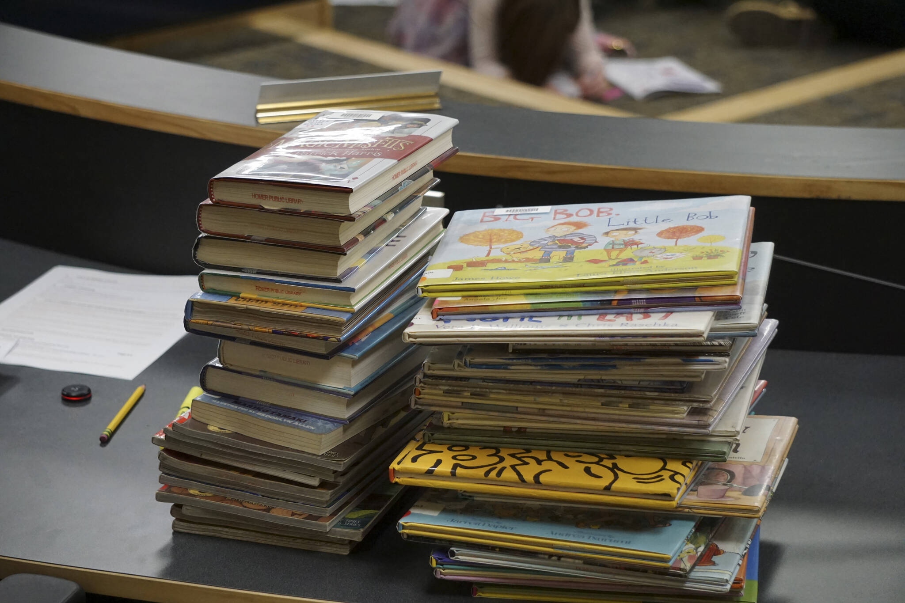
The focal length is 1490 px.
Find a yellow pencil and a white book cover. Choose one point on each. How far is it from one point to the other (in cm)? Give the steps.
Yellow pencil: at (122, 413), depth ≈ 154.7 cm
White book cover: at (557, 327), depth ≈ 120.8 cm
Offset across the image ≈ 43.9 cm
Depth offset = 154.7 − 120.8 = 33.9 cm
Straight-line distance = √(offset across the image² + depth offset²) = √(43.9² + 33.9²) = 55.5 cm
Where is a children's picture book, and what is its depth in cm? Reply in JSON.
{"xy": [590, 247], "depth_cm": 128.2}
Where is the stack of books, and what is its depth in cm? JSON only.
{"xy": [309, 332], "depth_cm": 126.3}
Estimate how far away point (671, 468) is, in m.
1.23
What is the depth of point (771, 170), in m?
1.61
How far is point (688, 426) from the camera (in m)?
1.22
